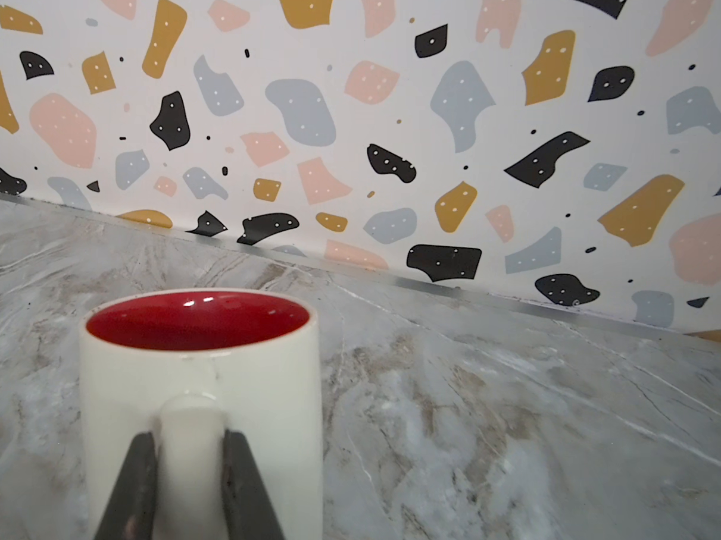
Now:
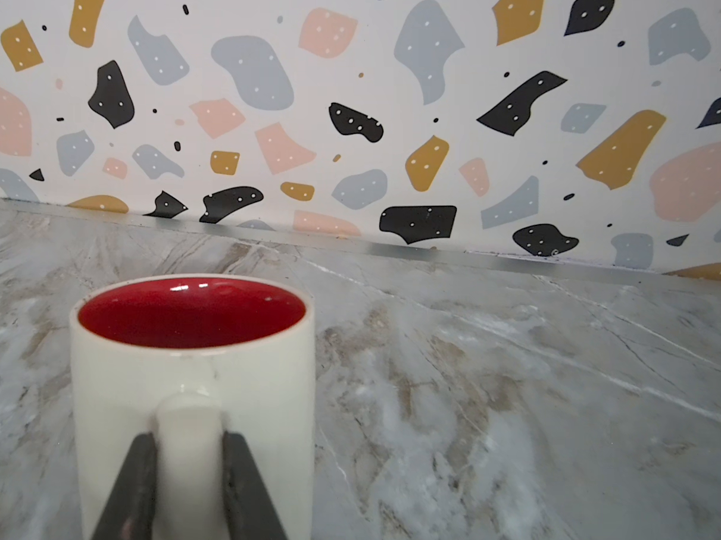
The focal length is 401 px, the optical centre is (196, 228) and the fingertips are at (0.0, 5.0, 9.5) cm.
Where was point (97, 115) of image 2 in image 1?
[156, 137]
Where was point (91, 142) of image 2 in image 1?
[147, 161]
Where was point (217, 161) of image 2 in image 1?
[260, 188]
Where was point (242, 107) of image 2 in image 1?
[288, 141]
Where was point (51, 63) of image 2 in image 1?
[122, 89]
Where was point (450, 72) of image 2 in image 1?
[481, 125]
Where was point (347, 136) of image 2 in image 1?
[382, 175]
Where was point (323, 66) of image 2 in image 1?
[365, 111]
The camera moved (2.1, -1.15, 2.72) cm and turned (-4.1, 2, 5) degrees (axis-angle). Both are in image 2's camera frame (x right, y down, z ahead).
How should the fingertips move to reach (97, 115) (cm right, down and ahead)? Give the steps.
Match in image 1: (156, 137)
Lens distortion: small
With the camera's turn undone = (156, 137) rotated by (4.1, -2, -5) degrees = (132, 110)
Disparity in x = 132 − 97 = 35 px
Pixels from centre = 132 − 196 = -64 px
Depth = (focal length × move right − pixels from centre × move ahead) ÷ disparity = (401 × 2.1 − (-64) × 2.72) ÷ 35 = (842.1 − (-174.08)) ÷ 35 = 1016.18 ÷ 35 = 29.0 cm
Right of the camera ≈ -7.2 cm
Down from the camera ≈ -7.7 cm
From the fingertips = (right, down, depth) − fingertips = (-7.2, -7.7, 29.0) − (0.0, 5.0, 9.5) = (-7.2, -12.7, 19.5) cm
Would closing now pinch that exact spot? no
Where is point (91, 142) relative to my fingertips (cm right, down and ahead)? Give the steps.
Match in image 1: (147, 161)
Lens distortion: small
With the camera's turn undone = (147, 161) rotated by (4.1, -2, -5) degrees = (125, 136)
Disparity in x = 125 − 91 = 34 px
Pixels from centre = 125 − 196 = -71 px
Depth = (focal length × move right − pixels from centre × move ahead) ÷ disparity = (401 × 2.1 − (-71) × 2.72) ÷ 34 = (842.1 − (-193.12)) ÷ 34 = 1035.22 ÷ 34 = 30.4 cm
Right of the camera ≈ -7.9 cm
Down from the camera ≈ -6.2 cm
From the fingertips = (right, down, depth) − fingertips = (-7.9, -6.2, 30.4) − (0.0, 5.0, 9.5) = (-7.9, -11.2, 20.9) cm
Would closing now pinch that exact spot? no
